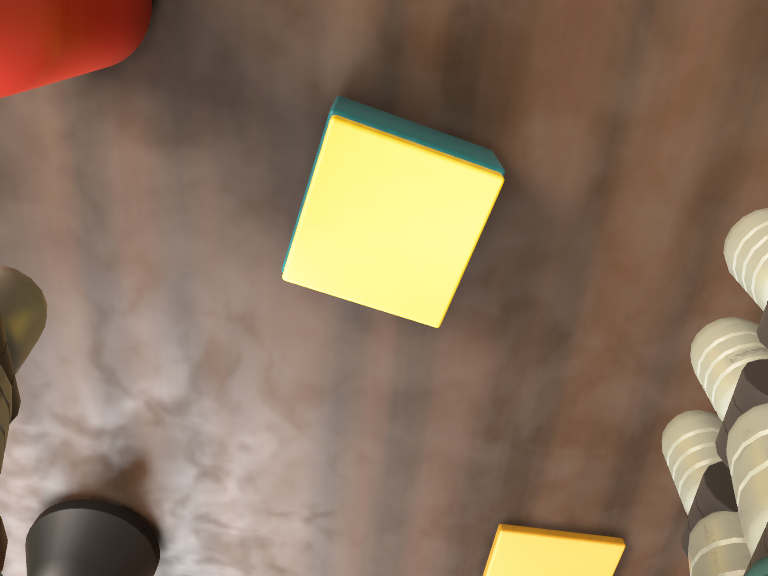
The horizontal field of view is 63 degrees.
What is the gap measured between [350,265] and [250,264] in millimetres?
81

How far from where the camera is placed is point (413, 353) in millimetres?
378

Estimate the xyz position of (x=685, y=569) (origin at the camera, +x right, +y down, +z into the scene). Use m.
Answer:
(0.219, 0.205, 0.457)

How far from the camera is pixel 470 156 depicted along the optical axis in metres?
0.29

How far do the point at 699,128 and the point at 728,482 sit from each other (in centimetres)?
20.3

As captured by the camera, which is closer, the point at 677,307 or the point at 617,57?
the point at 617,57

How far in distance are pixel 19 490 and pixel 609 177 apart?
0.43 m

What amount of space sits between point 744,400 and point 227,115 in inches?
10.19

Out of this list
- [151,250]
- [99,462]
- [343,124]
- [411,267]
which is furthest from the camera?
[99,462]

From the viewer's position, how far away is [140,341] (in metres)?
0.38

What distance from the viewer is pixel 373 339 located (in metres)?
0.37

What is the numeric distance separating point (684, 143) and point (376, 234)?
168 mm

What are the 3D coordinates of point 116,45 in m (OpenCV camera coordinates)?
(-0.114, -0.104, 0.268)

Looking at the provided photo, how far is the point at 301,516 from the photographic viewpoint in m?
0.44

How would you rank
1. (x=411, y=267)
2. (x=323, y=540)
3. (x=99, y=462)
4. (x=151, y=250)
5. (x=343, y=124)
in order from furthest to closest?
(x=323, y=540) > (x=99, y=462) > (x=151, y=250) > (x=411, y=267) > (x=343, y=124)

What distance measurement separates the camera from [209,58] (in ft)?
1.00

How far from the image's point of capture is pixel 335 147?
274mm

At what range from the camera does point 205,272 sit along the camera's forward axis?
0.35 meters

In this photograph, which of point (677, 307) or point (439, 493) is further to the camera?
point (439, 493)

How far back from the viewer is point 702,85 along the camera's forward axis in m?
0.31

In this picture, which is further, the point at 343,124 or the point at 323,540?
the point at 323,540

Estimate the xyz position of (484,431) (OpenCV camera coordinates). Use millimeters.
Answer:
(65, 92, 403)

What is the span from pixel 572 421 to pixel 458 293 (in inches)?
4.68
